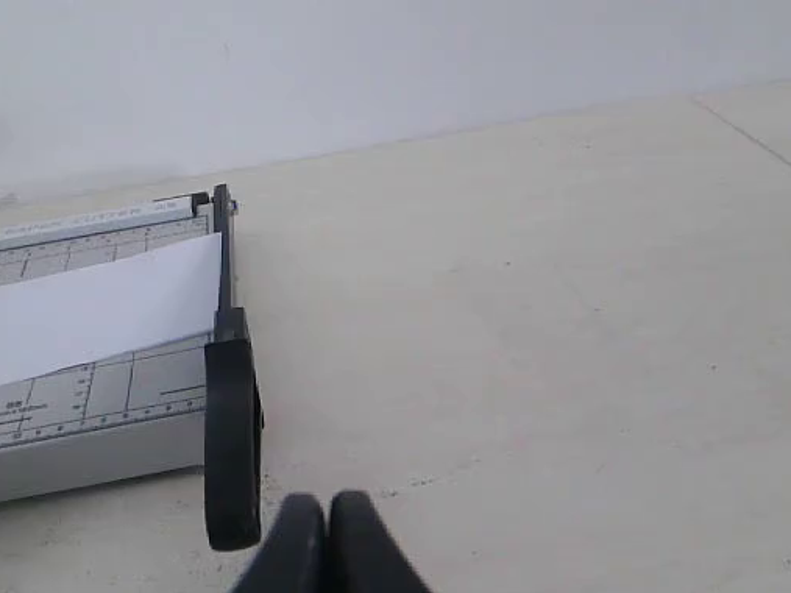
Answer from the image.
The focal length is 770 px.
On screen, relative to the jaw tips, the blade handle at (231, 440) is higher.
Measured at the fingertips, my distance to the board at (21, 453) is 0.27 meters.
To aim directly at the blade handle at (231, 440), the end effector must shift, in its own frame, down.
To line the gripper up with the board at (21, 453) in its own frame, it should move 0.14 meters to the left and 0.10 meters down.
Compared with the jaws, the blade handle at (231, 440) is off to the left.
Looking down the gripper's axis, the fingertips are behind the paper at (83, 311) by 0.32 meters.
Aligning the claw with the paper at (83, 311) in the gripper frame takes 0.14 meters to the left and 0.07 meters down.
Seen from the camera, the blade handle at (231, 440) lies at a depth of 0.28 meters.
